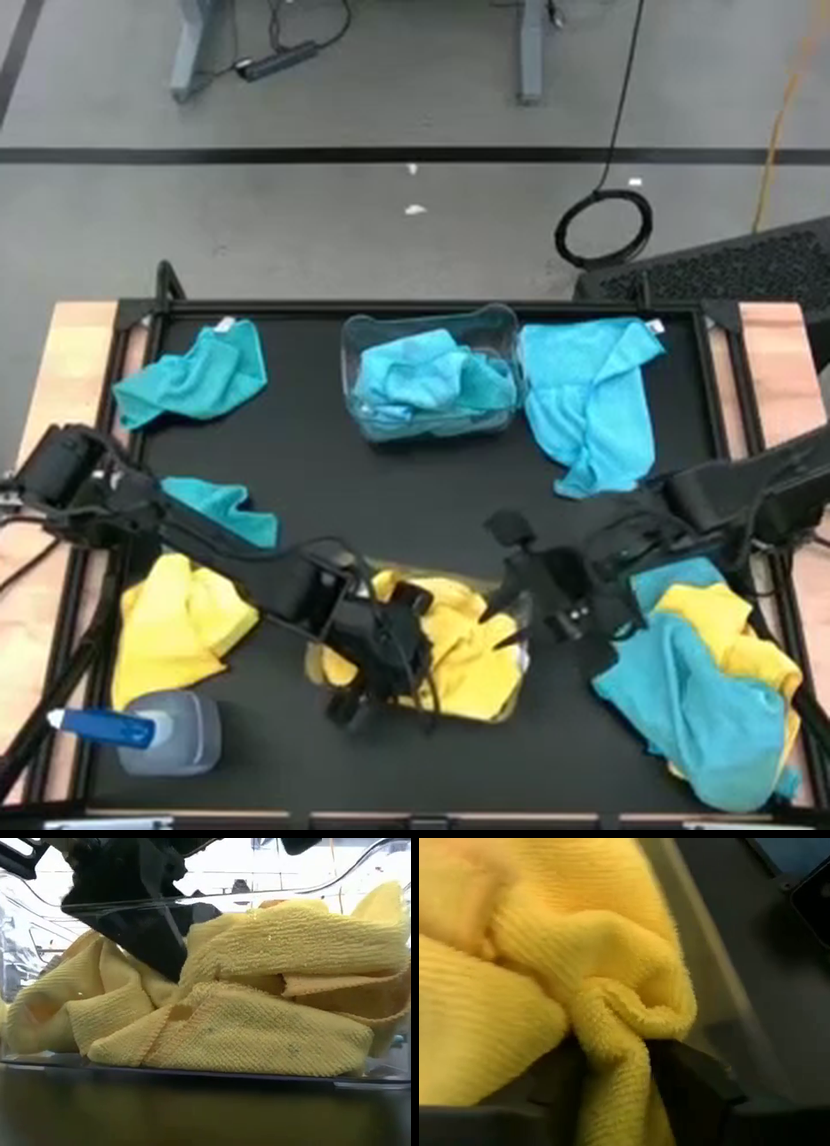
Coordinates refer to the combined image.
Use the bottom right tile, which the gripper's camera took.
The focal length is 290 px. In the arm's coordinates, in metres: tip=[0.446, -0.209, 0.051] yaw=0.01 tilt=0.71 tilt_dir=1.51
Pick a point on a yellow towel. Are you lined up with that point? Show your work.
Yellow towel: at (616, 1034)
Spot straight below the gripper: (618, 1051)
Gap right in the picture ≈ -0.003 m
Gap up in the picture ≈ 0.000 m
Picture right, in the arm's axes = (cos(yaw), sin(yaw)) = (cos(0.01), sin(0.01)) = (1.000, 0.010)
Picture up, in the arm's axes = (-sin(yaw), cos(yaw)) = (-0.010, 1.000)
Move = gap right × picture right + gap up × picture up = -0.003 × (1.000, 0.010) + 0.000 × (-0.010, 1.000) = (-0.003, 0.000) m
New position = tip + move = (0.446, -0.209) + (-0.003, 0.000) = (0.443, -0.209) m
Length of the move = √((-0.003)² + 0.000²) = 0.003 m
Lined up (within 0.02 m)? 0.003 < 0.02, so yes
